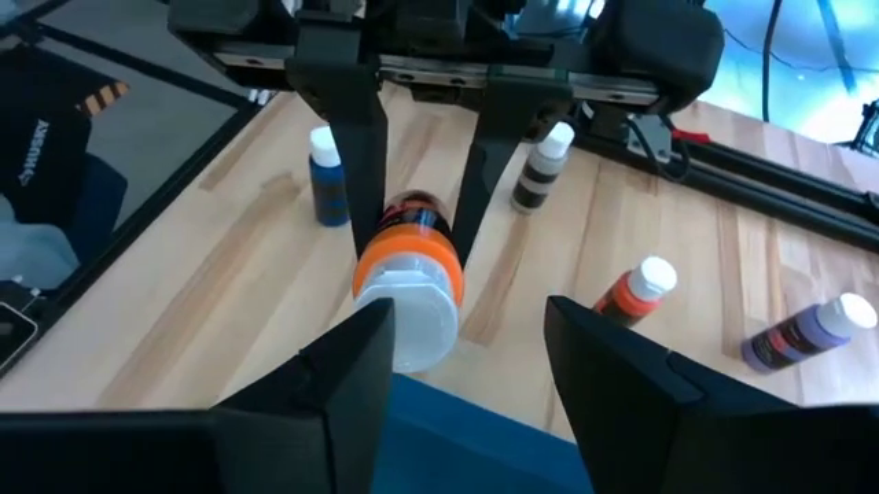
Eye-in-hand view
How far ahead of the fingertips is the cap @ (651, 280), measured along the gripper's pointing direction? Tell me briefly.
18.6 centimeters.
gripper has to go right for the cap @ (651, 280)? Yes or no?
yes
